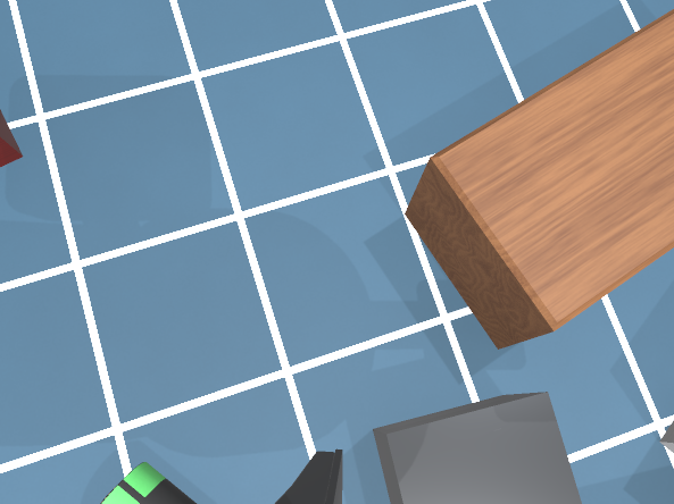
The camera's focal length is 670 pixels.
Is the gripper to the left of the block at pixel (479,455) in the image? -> no
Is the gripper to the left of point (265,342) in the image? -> no
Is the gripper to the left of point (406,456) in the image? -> no
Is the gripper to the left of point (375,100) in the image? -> no
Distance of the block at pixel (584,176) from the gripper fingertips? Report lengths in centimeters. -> 9.1 centimeters
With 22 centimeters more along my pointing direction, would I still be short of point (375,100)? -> no
